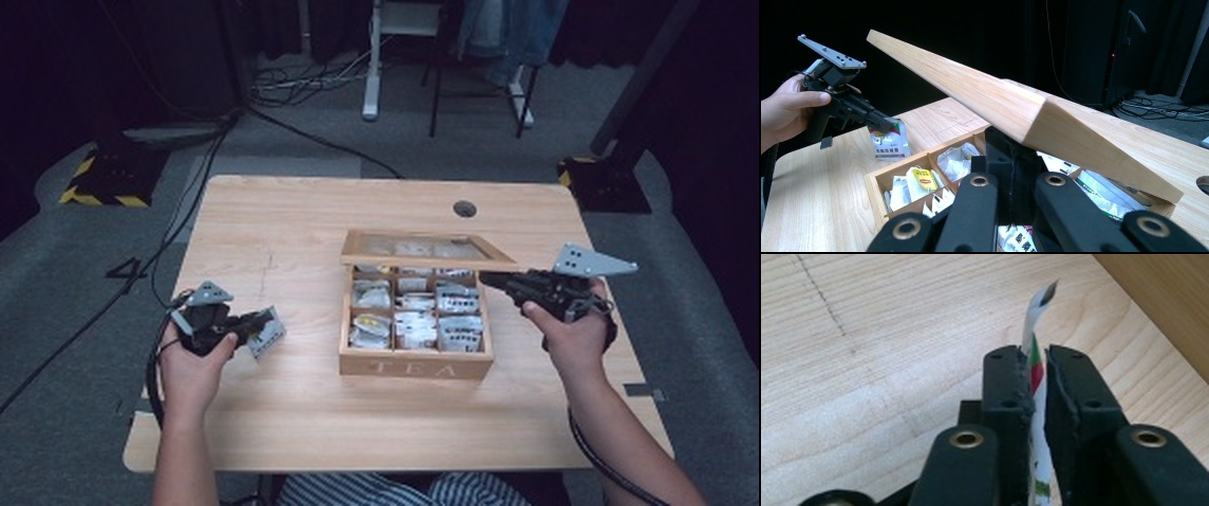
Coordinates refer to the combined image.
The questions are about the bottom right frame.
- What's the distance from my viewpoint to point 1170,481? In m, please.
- 0.063 metres.
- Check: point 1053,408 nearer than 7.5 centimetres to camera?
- No.
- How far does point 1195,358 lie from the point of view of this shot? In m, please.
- 0.194 metres.
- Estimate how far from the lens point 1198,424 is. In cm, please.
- 18.1 centimetres.
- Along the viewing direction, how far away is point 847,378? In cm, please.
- 16.5 centimetres.
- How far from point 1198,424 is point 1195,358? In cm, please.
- 3.6 centimetres.
